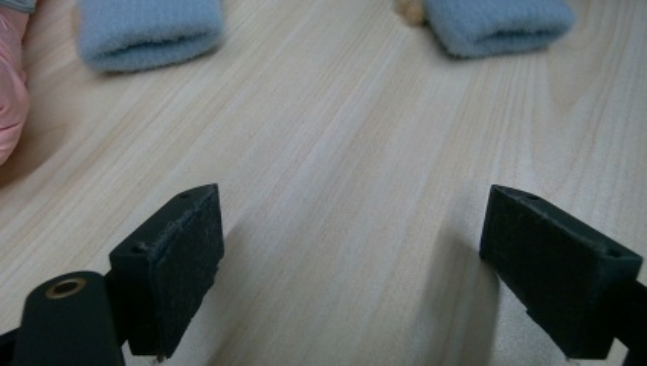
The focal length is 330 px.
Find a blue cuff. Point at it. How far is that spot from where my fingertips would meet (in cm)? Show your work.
Where the fingertips would meet: at (351, 205), depth ~ 11.4 cm
Blue cuff: at (141, 34), depth ~ 12.7 cm
Ahead = object depth - fingertip depth = 12.7 - 11.4 = 1.3 cm
Right of the fingertips ~ -8.0 cm
Down from the fingertips ~ -6.5 cm
Straight-line distance = sqrt(ahead**2 + right**2 + down**2) = sqrt(1.3**2 + (-8.0)**2 + (-6.5)**2) = 10.4 cm
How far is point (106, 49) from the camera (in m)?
0.127
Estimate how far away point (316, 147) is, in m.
0.123
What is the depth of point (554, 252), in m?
0.069
